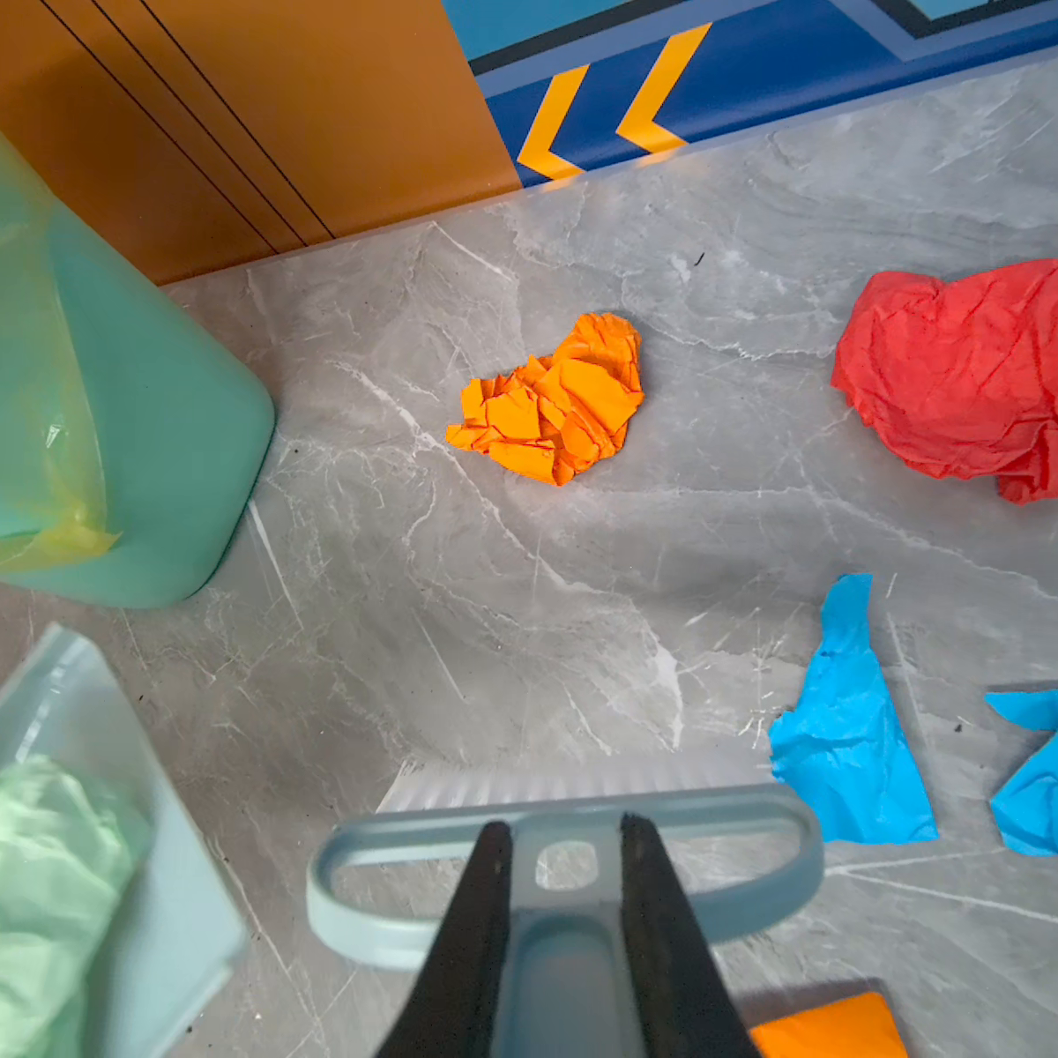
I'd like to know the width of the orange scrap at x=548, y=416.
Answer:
10.0 cm
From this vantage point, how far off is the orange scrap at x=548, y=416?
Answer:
The camera is 35.1 cm from the orange scrap at x=548, y=416.
